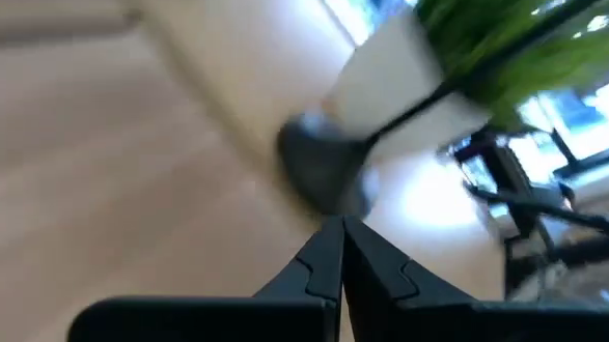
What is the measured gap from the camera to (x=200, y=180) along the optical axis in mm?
298

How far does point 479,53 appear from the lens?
15.2cm

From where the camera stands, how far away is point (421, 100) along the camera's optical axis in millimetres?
168

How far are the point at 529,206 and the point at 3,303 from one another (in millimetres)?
728

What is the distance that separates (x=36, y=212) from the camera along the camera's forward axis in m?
0.208

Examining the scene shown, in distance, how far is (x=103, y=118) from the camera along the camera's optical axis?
0.860 feet

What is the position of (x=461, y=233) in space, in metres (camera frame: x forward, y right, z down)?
(0.273, 0.129, 0.051)

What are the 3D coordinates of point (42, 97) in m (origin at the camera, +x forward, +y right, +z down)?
(0.238, -0.186, -0.052)

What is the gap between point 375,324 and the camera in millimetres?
68

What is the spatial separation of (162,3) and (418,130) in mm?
313

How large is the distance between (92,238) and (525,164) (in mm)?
1045

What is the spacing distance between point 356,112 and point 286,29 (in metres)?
0.367

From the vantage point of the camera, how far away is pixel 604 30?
5.65 inches

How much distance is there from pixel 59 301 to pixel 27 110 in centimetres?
13.0

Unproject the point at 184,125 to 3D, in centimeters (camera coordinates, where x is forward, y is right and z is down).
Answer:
(31.1, -11.1, -4.2)

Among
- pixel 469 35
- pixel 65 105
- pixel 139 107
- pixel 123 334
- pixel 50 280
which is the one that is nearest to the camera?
pixel 123 334

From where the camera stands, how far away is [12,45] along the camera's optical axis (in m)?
0.240

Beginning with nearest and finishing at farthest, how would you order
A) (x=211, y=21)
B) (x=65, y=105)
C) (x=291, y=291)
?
(x=291, y=291)
(x=65, y=105)
(x=211, y=21)

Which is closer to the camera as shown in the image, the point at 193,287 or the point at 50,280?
the point at 50,280

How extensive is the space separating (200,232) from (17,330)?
124 mm

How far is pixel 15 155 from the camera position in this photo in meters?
0.213

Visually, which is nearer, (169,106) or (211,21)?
(169,106)

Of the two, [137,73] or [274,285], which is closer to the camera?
[274,285]
